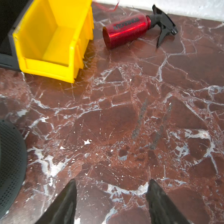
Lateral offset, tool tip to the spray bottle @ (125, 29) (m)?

0.038 metres right.

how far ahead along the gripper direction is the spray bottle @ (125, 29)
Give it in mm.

284 millimetres.

